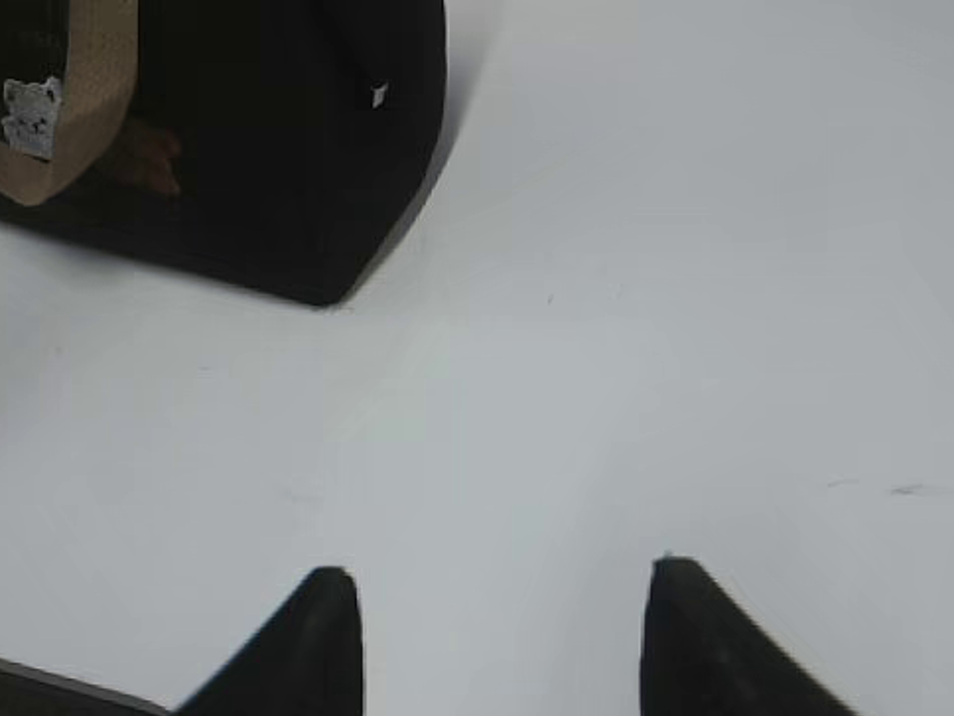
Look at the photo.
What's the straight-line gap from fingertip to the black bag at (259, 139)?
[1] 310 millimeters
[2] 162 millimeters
[1]
